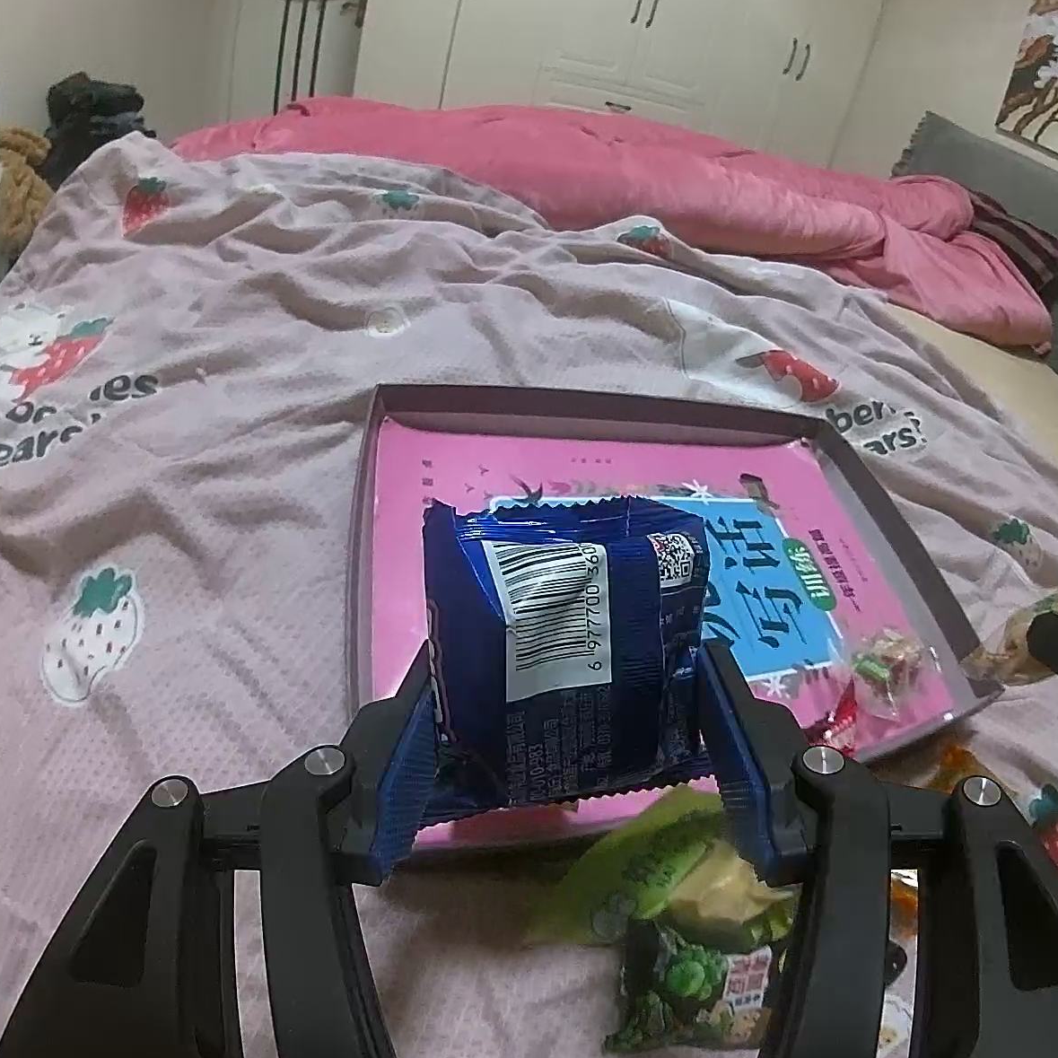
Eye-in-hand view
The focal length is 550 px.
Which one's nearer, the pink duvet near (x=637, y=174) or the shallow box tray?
shallow box tray

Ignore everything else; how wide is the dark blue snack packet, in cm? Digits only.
5.1

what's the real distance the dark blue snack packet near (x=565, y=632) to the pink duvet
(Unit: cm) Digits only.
72.7

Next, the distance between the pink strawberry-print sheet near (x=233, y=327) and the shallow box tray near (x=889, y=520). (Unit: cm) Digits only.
44.7

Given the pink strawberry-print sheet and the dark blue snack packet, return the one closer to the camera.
dark blue snack packet

